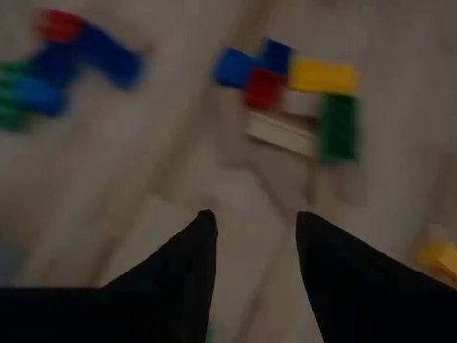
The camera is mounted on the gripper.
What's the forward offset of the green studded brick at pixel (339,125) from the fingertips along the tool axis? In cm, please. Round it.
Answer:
around 19 centimetres
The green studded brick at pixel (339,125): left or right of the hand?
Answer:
right
